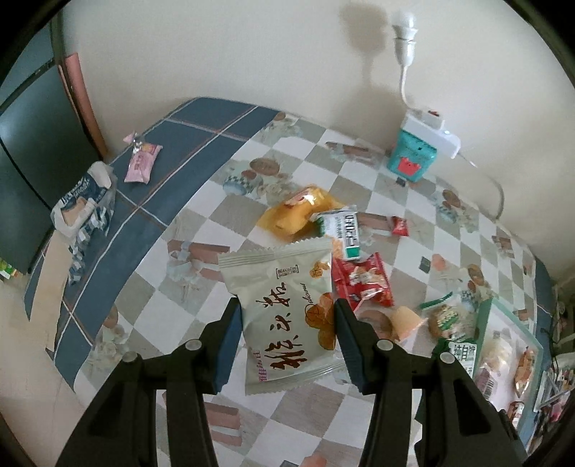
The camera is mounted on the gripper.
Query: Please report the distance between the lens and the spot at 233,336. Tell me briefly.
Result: I'd estimate 9.2 cm.
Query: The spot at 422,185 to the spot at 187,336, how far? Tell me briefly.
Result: 48.0 cm or so.
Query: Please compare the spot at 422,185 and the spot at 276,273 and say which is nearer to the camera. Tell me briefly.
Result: The spot at 276,273 is in front.
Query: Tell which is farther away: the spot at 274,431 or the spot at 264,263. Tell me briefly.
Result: It's the spot at 274,431.
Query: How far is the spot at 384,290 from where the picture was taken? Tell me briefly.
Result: The depth is 23.4 cm.
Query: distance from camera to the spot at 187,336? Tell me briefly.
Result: Maybe 22.4 cm.
